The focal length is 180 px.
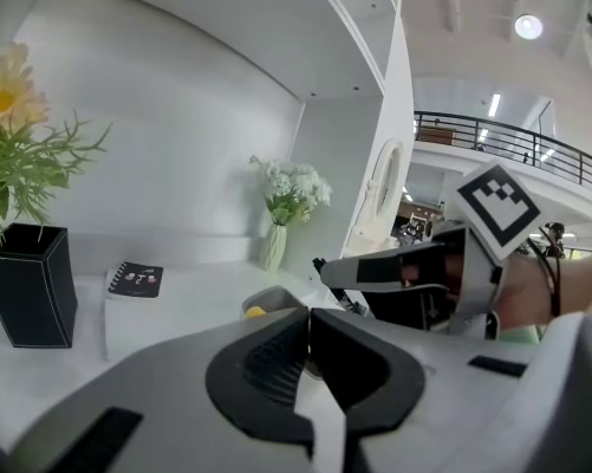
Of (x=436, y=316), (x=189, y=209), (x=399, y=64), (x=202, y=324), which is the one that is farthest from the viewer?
(x=399, y=64)

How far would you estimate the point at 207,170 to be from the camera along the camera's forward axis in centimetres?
35.9

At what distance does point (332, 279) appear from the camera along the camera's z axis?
0.514 ft

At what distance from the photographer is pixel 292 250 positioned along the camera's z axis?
48.7 centimetres

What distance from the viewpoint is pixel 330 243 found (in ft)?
1.353

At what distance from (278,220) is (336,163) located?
0.197 metres

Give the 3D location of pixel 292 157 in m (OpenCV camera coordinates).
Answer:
(-0.012, -0.228, 0.487)

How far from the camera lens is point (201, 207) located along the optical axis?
378mm

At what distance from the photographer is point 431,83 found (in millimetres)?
2900

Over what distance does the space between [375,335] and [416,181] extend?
5.785 m

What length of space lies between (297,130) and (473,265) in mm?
529

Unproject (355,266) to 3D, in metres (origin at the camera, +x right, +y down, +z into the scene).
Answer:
(0.049, 0.026, 0.144)

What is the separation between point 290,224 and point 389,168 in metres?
1.292

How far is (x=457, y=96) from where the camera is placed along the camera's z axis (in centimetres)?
264.2

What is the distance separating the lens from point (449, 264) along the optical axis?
0.105 m

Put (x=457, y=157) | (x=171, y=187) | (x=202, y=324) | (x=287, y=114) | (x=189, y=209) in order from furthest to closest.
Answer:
1. (x=457, y=157)
2. (x=287, y=114)
3. (x=189, y=209)
4. (x=171, y=187)
5. (x=202, y=324)

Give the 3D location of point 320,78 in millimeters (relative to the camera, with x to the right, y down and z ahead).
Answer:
(52, -365, 320)

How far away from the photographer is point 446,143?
2.872m

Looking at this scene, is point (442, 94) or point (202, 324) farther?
point (442, 94)

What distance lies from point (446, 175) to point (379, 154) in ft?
12.687

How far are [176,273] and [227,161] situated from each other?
10.53 inches

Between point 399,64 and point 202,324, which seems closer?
point 202,324

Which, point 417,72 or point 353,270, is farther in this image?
point 417,72
